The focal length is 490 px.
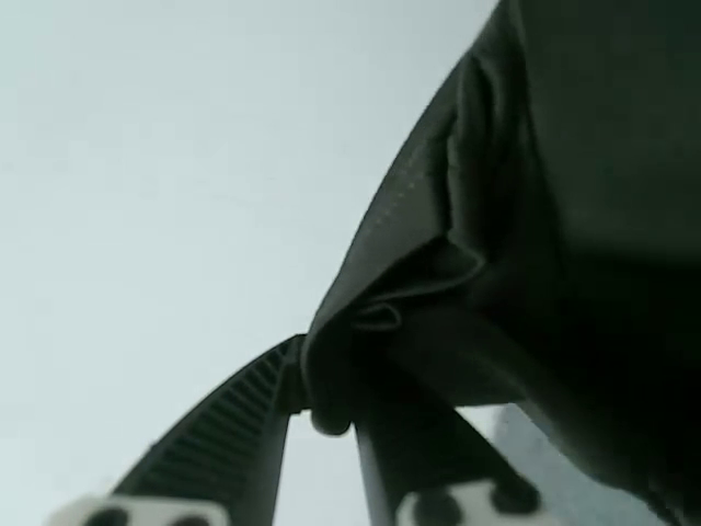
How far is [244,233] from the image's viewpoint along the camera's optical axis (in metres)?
0.351

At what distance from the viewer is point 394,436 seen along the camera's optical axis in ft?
0.307

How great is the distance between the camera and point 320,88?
0.333 meters

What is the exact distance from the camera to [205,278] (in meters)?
0.356

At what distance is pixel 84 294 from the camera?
0.355m

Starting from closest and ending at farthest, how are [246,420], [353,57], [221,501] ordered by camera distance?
[221,501], [246,420], [353,57]

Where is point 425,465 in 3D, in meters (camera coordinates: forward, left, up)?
(0.086, -0.013, -0.035)

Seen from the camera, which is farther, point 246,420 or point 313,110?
point 313,110

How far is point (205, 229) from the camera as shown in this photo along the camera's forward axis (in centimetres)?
34.9

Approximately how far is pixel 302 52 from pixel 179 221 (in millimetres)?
143

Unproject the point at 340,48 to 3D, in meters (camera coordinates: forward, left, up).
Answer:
(0.326, 0.005, 0.141)

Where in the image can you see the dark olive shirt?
(516, 219)

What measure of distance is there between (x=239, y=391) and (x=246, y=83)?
10.82 inches

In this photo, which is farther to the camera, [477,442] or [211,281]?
[211,281]

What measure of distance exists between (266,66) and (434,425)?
11.54 inches

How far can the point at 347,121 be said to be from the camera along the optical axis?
13.34 inches

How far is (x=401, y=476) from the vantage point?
0.083m
